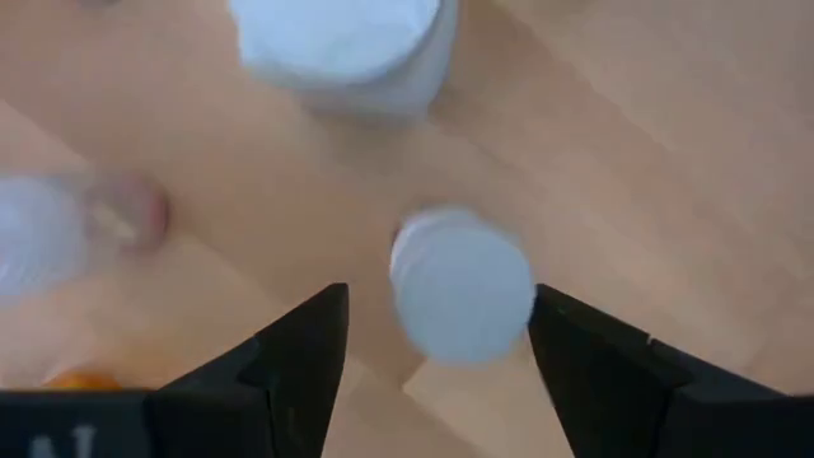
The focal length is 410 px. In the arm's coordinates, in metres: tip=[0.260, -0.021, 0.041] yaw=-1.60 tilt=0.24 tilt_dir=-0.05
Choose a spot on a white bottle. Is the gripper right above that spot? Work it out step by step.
White bottle: at (344, 51)
Spot straight below the gripper: (443, 298)
Offset right in the image ≈ -0.022 m
Offset up in the image ≈ 0.053 m
Image right, in the arm's axes = (cos(yaw), sin(yaw)) = (cos(-1.60), sin(-1.60)) = (-0.029, -1.000)
Image up, in the arm's axes = (-sin(yaw), cos(yaw)) = (1.000, -0.029)
Move = offset right × image right + offset up × image up = -0.022 × (-0.029, -1.000) + 0.053 × (1.000, -0.029) = (0.054, 0.020) m
Target = tip + move = (0.260, -0.021) + (0.054, 0.020) = (0.314, -0.001) m
Length of the move = √(0.054² + 0.020²) = 0.058 m
Lined up (within 0.02 m)? 0.058 ≥ 0.02, so no
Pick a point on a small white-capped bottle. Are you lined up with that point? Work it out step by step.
Small white-capped bottle: at (461, 286)
Spot straight below the gripper: (443, 298)
Offset right in the image ≈ 0.002 m
Offset up in the image ≈ 0.009 m
Image right, in the arm's axes = (cos(yaw), sin(yaw)) = (cos(-1.60), sin(-1.60)) = (-0.029, -1.000)
Image up, in the arm's axes = (-sin(yaw), cos(yaw)) = (1.000, -0.029)
Move = offset right × image right + offset up × image up = 0.002 × (-0.029, -1.000) + 0.009 × (1.000, -0.029) = (0.009, -0.002) m
Target = tip + move = (0.260, -0.021) + (0.009, -0.002) = (0.269, -0.023) m
Length of the move = √(0.009² + (-0.002)²) = 0.009 m
Lined up (within 0.02 m)? 0.009 < 0.02, so yes
